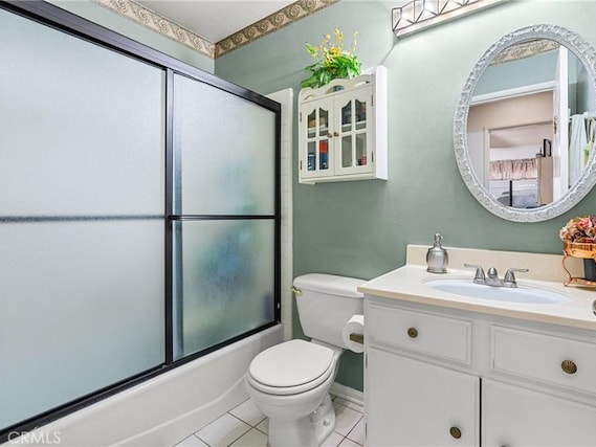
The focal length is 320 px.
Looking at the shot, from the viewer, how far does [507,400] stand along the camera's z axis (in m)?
0.95

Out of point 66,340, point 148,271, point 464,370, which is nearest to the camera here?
point 464,370

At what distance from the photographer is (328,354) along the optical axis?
5.07ft

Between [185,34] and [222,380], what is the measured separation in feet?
7.77

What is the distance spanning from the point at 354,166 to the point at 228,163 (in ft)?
2.38

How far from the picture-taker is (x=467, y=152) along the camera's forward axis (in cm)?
143

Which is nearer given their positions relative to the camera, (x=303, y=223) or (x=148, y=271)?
(x=148, y=271)

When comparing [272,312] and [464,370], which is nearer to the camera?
[464,370]

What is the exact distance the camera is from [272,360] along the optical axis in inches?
58.8

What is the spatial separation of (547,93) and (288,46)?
1536 millimetres

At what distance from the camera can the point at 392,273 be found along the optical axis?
1427 mm

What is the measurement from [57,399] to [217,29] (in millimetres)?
2402

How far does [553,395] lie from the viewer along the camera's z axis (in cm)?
88

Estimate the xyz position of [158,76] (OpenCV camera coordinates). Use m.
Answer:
(-0.65, -0.69, 1.51)

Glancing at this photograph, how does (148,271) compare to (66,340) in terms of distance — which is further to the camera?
(148,271)

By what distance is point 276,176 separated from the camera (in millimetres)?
2185

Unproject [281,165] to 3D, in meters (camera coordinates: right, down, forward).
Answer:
(-0.11, -0.40, 2.20)

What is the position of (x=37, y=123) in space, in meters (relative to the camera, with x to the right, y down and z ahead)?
(-0.92, -0.36, 1.16)

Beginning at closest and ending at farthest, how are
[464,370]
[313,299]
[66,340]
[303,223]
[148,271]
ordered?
[464,370] → [66,340] → [148,271] → [313,299] → [303,223]

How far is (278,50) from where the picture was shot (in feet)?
7.17

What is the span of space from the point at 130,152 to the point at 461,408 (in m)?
1.62

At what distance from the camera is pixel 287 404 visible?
1.29 meters

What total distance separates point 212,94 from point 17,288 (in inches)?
48.1
